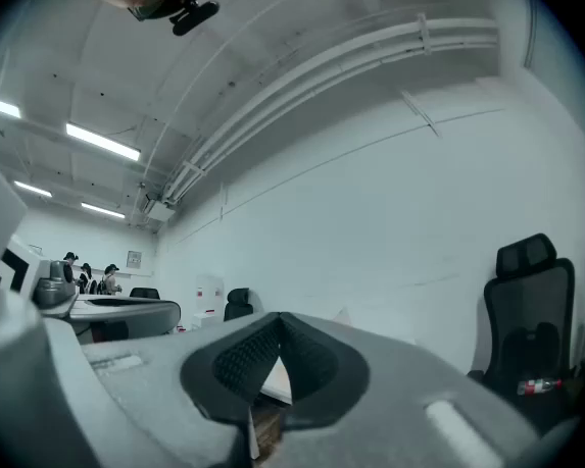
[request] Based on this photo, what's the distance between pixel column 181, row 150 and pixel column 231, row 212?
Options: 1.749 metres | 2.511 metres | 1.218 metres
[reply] 1.749 metres
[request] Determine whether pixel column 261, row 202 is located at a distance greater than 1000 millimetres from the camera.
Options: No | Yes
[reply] Yes
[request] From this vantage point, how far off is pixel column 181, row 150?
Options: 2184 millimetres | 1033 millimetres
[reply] 2184 millimetres
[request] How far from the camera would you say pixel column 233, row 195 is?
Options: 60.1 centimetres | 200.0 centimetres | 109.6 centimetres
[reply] 200.0 centimetres
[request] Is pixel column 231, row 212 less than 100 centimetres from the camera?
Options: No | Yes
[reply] No
